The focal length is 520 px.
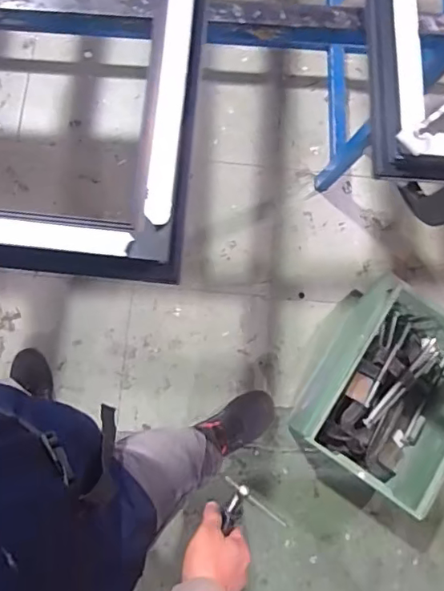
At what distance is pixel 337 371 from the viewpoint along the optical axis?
1.356 m

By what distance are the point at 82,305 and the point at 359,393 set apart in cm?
77.6

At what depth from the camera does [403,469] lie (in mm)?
1452

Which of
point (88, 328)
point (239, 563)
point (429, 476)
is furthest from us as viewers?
point (88, 328)

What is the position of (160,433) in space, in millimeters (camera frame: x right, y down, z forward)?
(-107, 231, 927)

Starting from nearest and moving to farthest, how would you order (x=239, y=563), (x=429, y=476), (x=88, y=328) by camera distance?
(x=239, y=563) < (x=429, y=476) < (x=88, y=328)

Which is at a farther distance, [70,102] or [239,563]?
[70,102]

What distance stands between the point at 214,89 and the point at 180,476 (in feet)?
3.780

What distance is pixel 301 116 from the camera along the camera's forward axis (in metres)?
1.585

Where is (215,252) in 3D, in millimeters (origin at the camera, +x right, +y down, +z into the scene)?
(-20, -132, 1529)

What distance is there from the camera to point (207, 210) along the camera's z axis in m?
1.526

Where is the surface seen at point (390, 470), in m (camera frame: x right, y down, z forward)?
(0.437, 0.446, 1.470)

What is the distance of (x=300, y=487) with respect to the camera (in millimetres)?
1491

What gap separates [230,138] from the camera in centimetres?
156.1

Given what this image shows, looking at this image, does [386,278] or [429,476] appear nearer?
[429,476]

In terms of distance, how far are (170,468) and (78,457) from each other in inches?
12.28

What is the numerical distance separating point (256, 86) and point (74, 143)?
0.602 m

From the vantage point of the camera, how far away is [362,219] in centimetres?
158.4

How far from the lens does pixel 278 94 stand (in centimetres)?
158.9

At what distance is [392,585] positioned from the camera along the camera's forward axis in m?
1.487

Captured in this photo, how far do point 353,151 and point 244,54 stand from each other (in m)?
0.535

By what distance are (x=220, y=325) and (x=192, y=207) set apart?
1.157ft

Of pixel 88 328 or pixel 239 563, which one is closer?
pixel 239 563
